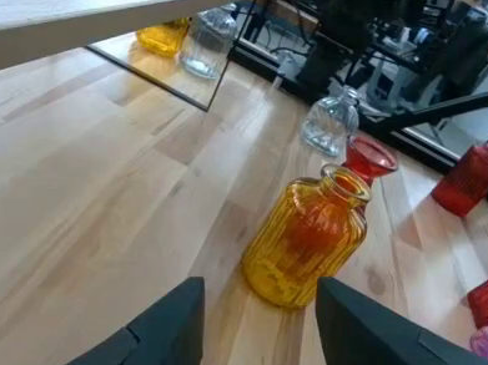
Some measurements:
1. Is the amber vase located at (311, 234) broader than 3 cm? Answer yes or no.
yes
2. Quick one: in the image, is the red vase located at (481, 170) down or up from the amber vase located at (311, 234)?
up
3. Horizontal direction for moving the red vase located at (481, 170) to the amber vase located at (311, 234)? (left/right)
left
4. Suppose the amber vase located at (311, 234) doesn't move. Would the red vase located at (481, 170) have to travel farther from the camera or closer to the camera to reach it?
closer
